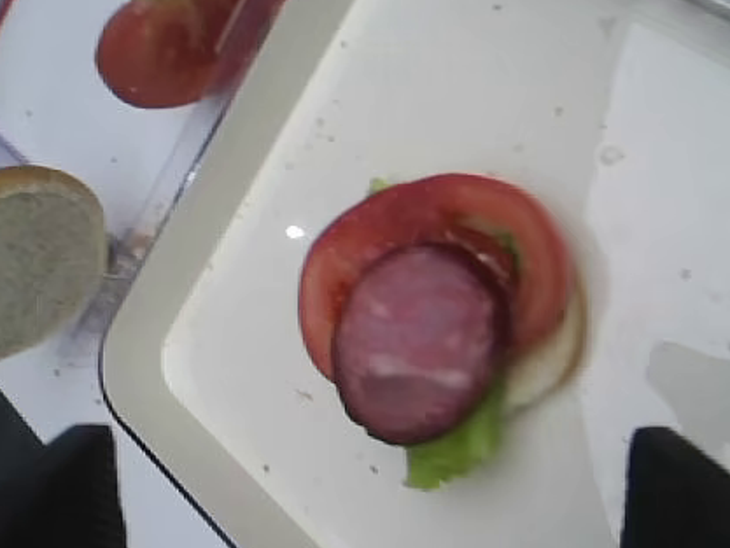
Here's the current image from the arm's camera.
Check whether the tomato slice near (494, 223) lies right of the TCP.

yes

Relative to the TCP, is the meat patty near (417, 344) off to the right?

yes

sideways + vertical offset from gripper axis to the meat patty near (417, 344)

right by 1.3 cm, then down by 4.0 cm

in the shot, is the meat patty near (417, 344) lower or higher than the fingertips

higher

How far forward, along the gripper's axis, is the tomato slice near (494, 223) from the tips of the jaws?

14.4 cm

